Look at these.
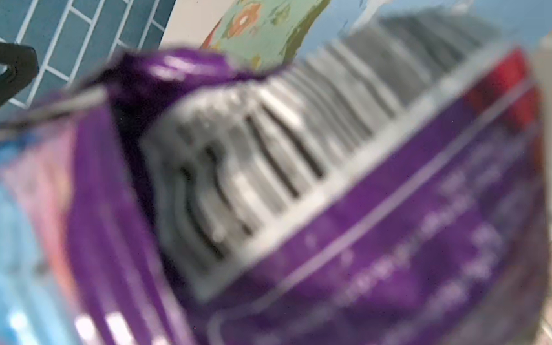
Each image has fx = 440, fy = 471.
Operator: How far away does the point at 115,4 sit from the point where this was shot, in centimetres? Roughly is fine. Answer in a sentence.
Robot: In this image, the depth of the point at 115,4 is roughly 71 centimetres.
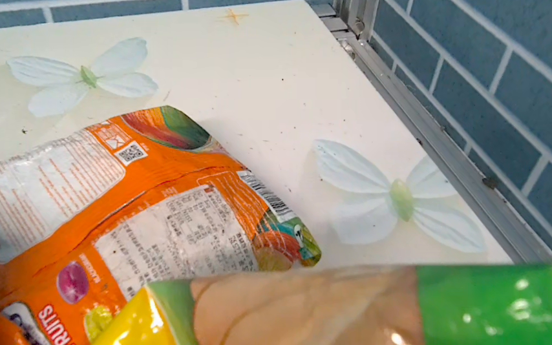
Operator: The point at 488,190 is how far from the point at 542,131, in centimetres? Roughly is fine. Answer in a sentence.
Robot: The 3D distance between the point at 542,131 and the point at 488,190 comes to 6 centimetres.
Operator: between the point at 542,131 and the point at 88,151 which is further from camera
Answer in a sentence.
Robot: Seen from the camera, of the point at 542,131 and the point at 88,151 the further one is the point at 542,131.
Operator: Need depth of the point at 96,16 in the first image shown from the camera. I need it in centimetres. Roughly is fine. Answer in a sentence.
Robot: The distance from the camera to the point at 96,16 in the first image shown comes out to 69 centimetres.
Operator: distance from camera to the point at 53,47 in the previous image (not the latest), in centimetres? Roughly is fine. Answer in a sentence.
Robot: From where the picture was taken, the point at 53,47 in the previous image (not the latest) is about 65 centimetres away.
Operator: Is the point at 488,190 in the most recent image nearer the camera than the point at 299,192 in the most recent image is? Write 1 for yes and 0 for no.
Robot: 0
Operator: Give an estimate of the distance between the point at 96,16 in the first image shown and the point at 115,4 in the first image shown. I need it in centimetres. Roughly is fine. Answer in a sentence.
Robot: The point at 96,16 in the first image shown and the point at 115,4 in the first image shown are 4 centimetres apart.
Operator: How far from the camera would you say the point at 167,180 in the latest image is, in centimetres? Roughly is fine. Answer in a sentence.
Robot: The scene depth at the point at 167,180 in the latest image is 19 centimetres.
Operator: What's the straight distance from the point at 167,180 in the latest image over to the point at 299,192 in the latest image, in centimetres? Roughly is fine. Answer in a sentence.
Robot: Measured in 3D, the distance from the point at 167,180 in the latest image to the point at 299,192 in the latest image is 9 centimetres.
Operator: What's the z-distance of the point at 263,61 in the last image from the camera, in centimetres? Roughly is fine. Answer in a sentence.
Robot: The point at 263,61 in the last image is at a depth of 36 centimetres.
